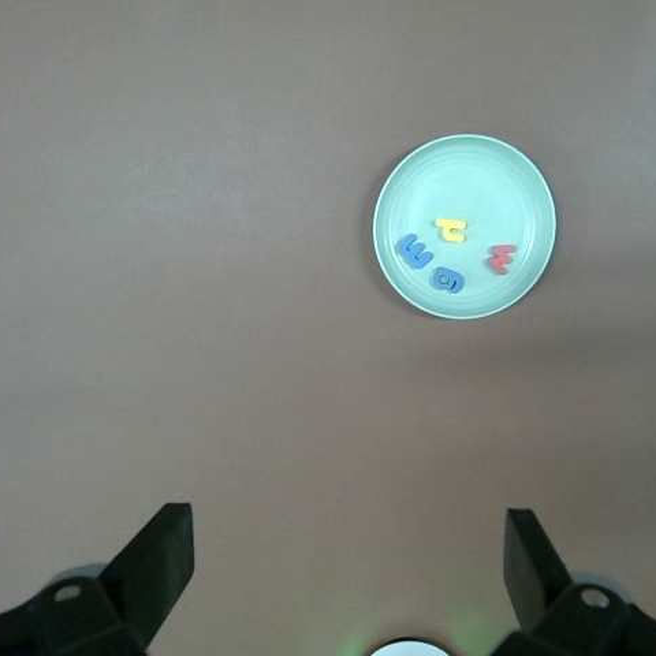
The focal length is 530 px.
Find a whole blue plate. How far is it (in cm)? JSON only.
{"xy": [466, 215], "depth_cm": 59.8}
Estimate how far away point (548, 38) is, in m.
0.563
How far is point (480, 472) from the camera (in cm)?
66.8
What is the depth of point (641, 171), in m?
0.591
